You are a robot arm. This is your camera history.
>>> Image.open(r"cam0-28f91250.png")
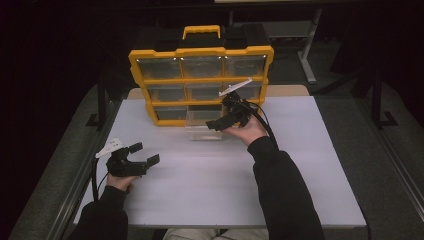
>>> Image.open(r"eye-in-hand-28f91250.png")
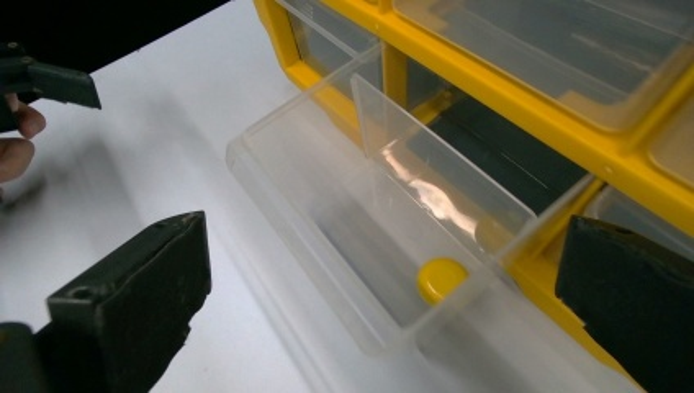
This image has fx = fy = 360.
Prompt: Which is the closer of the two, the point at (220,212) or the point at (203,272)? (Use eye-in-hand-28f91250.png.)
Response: Between the point at (220,212) and the point at (203,272), the lens is nearest to the point at (203,272).

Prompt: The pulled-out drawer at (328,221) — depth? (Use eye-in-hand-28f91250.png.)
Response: Relative to the camera, the pulled-out drawer at (328,221) sits at a depth of 25.7 cm.

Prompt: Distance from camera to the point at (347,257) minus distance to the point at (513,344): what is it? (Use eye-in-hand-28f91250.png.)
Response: The range offset of the point at (347,257) beyond the point at (513,344) is 4.0 cm.

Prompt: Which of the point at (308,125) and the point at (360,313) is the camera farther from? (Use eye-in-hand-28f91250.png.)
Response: Depth comparison of the point at (308,125) and the point at (360,313): the farther is the point at (308,125).

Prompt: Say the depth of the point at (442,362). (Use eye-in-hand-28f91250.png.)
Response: The point at (442,362) sits 20.1 cm from the camera.

